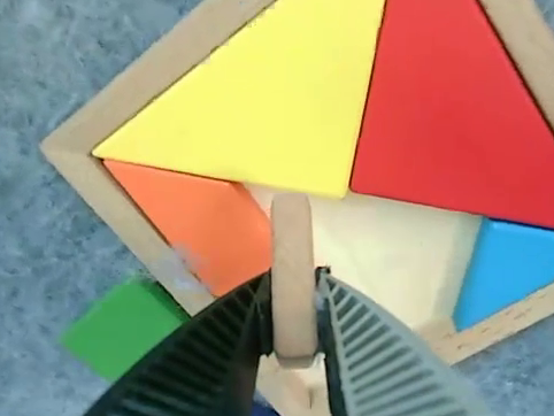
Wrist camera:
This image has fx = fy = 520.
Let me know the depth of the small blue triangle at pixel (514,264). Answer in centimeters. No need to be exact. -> 14
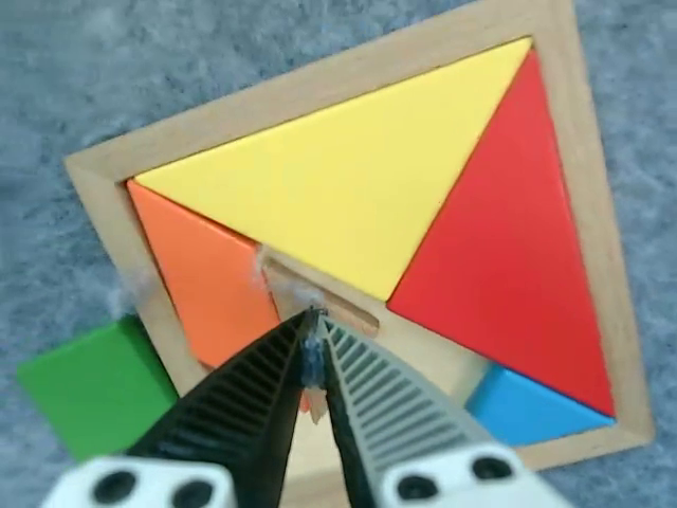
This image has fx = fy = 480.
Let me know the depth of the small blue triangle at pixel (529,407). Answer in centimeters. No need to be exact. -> 12
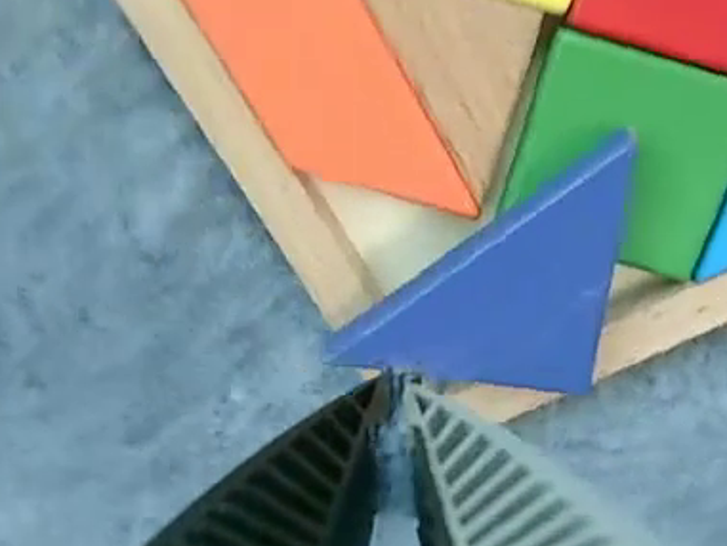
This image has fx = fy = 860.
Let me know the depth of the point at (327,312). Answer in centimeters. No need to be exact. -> 16
